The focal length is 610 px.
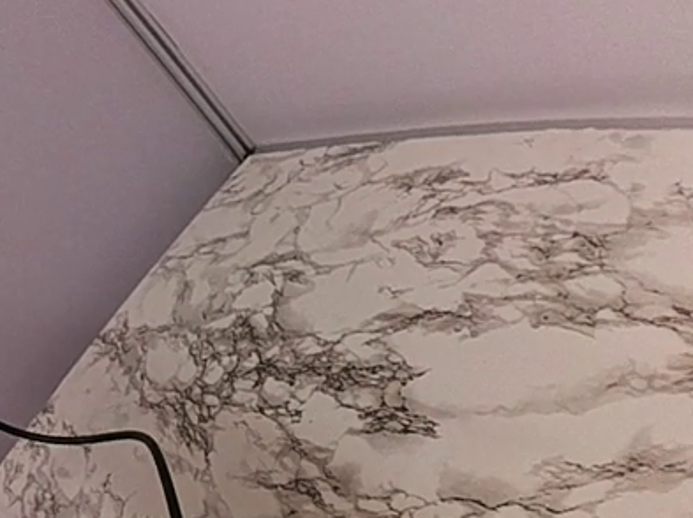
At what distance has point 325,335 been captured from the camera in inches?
20.12

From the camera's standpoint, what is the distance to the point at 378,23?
2.050 ft

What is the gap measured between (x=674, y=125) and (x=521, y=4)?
0.173 metres

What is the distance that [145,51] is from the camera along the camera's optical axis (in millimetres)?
865

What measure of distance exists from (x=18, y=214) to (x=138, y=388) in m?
0.328

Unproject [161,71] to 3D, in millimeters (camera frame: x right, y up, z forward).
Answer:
(-282, 296, 887)

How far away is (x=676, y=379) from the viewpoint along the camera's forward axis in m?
0.316

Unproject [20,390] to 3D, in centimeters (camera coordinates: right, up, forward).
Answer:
(-45.1, -17.5, 74.3)

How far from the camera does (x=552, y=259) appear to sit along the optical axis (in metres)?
0.436

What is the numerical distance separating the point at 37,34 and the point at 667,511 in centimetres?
88.8

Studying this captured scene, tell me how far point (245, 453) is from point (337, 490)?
0.103m

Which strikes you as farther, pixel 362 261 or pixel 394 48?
pixel 394 48

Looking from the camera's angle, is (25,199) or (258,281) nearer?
(258,281)

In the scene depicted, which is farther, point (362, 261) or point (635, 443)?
point (362, 261)

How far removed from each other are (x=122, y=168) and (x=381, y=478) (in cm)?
65.2

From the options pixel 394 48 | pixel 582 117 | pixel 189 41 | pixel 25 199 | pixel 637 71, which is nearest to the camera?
pixel 637 71

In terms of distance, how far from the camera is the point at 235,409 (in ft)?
1.655

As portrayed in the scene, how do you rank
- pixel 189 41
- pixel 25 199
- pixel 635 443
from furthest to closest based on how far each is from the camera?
pixel 189 41
pixel 25 199
pixel 635 443

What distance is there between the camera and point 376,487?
37.4 cm

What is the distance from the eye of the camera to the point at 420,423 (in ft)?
1.296

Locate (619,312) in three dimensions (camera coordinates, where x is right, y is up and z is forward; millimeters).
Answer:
(180, -32, 371)

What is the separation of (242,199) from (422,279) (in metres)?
0.386

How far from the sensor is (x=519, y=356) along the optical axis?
0.392 m
